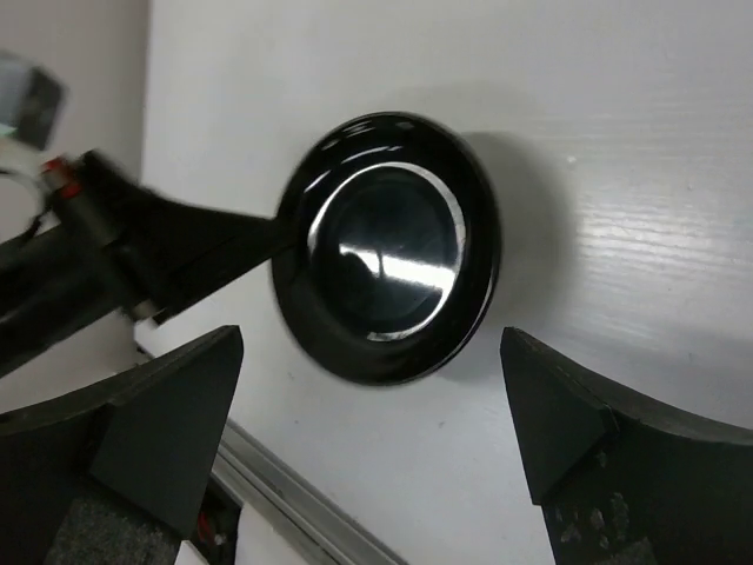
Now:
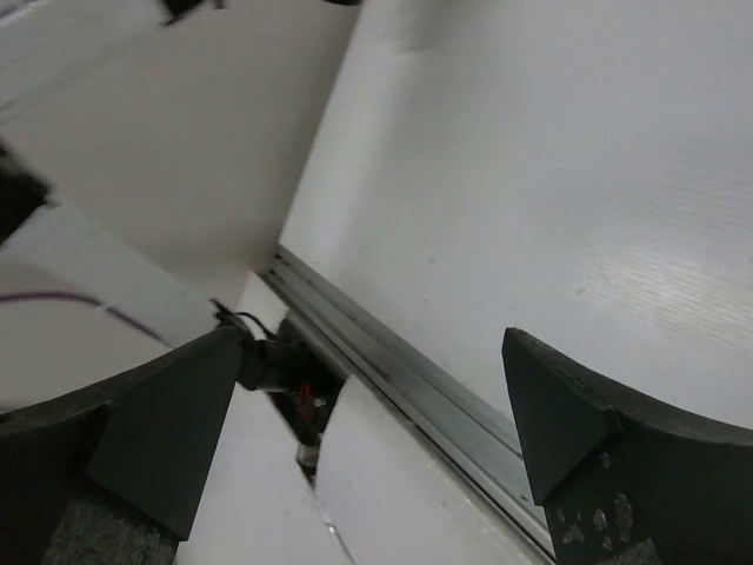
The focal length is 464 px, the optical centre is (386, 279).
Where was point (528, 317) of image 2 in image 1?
[401, 443]
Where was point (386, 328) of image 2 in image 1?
[268, 444]
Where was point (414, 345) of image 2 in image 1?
[299, 465]
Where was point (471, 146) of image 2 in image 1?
hidden
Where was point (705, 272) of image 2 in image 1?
hidden
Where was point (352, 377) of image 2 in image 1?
[247, 504]
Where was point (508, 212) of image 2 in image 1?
hidden
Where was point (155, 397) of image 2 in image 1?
on the gripper
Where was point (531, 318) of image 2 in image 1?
[403, 445]
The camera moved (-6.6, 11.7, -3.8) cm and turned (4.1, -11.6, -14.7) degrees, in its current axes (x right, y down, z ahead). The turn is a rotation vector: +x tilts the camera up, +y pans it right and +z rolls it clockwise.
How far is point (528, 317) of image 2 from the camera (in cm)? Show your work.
In image 1: (401, 443)
Lens distortion: small
Corrected for the turn = (401, 443) rotated by (-4.1, 11.6, 14.7) degrees = (449, 495)
Parallax in y = 495 - 317 = 178 px
Pixels from centre = 495 - 279 = 216 px
Depth = (focal length * move down - pixels from centre * move ahead) / parallax = (464 * 11.7 - 216 * (-3.8)) / 178 = (5428.8 - (-820.8)) / 178 = 6249.6 / 178 = 35.1 cm
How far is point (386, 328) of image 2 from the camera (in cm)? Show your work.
In image 1: (268, 444)
Lens distortion: small
Corrected for the turn = (268, 444) rotated by (-4.1, 11.6, 14.7) degrees = (320, 451)
Parallax in y = 451 - 328 = 123 px
Pixels from centre = 451 - 279 = 172 px
Depth = (focal length * move down - pixels from centre * move ahead) / parallax = (464 * 11.7 - 172 * (-3.8)) / 123 = (5428.8 - (-653.6)) / 123 = 6082.4 / 123 = 49.5 cm
